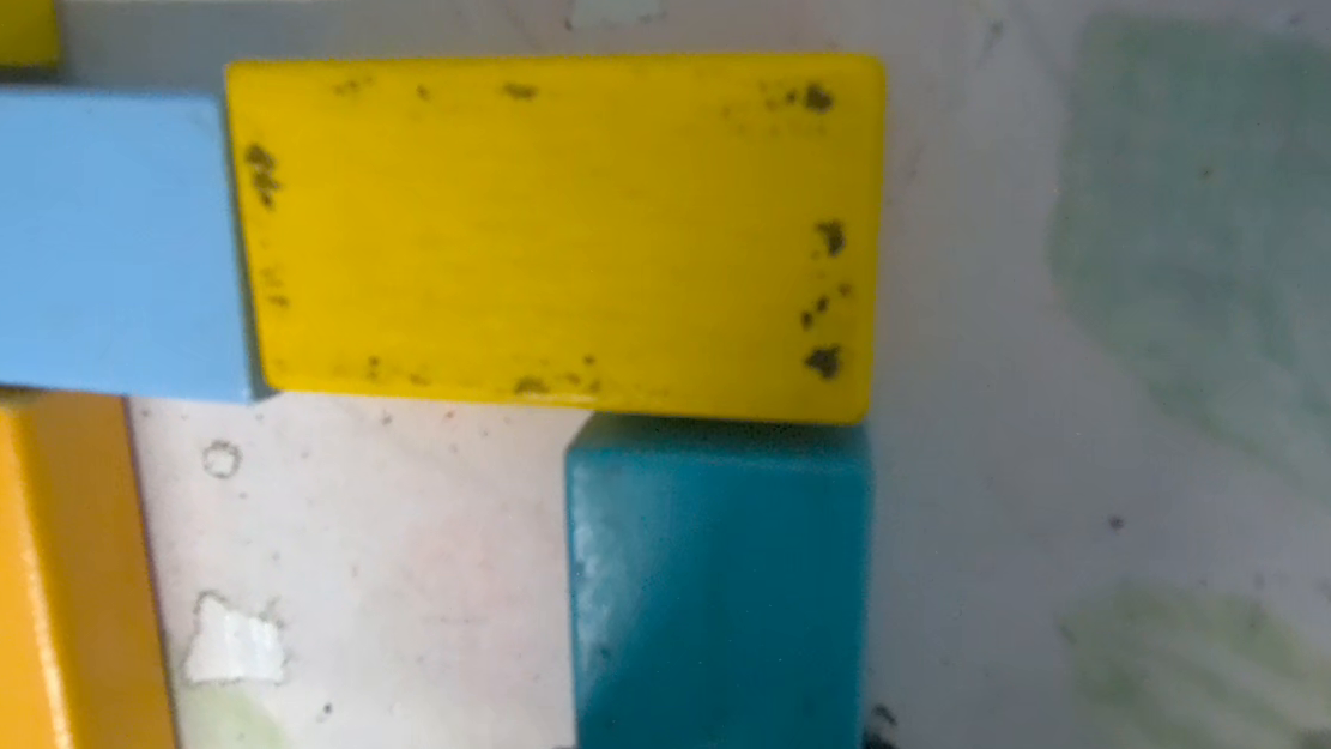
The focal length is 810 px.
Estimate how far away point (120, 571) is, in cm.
10.2
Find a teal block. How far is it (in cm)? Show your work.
Location: (717, 515)
Endpoints: (578, 714), (861, 714)
Size in the image = 861 − 578 = 283 px
True size ≈ 2.7 cm
Distance = focal length × true size / size in the image = 810 × 2.7 / 283 = 7.7 cm
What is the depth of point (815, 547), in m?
0.073
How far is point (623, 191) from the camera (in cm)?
7.0
